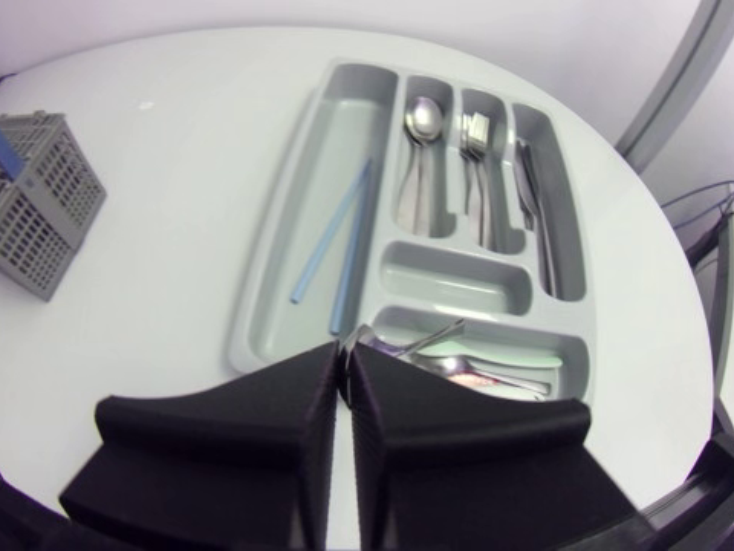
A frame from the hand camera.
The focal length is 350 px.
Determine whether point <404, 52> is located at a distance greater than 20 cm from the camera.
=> Yes
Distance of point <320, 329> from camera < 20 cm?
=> No
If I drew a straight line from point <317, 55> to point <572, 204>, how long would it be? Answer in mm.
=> A straight line from point <317, 55> to point <572, 204> would be 421 mm long.
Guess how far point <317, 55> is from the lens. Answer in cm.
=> Point <317, 55> sits 45.8 cm from the camera.
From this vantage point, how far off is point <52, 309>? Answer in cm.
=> Measured from the camera, point <52, 309> is 23.7 cm away.
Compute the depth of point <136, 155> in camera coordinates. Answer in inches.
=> From the lens, point <136, 155> is about 13.1 in away.
